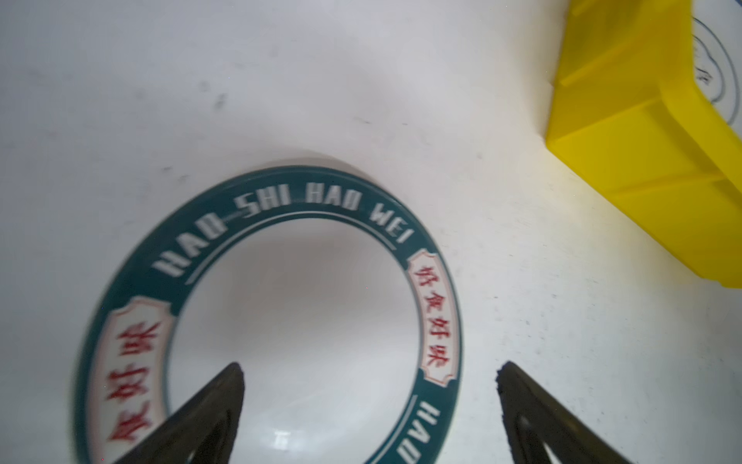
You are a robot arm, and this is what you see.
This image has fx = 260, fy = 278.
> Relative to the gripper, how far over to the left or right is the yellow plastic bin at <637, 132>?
20.9 centimetres right
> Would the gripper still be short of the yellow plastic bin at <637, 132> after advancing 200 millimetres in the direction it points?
no
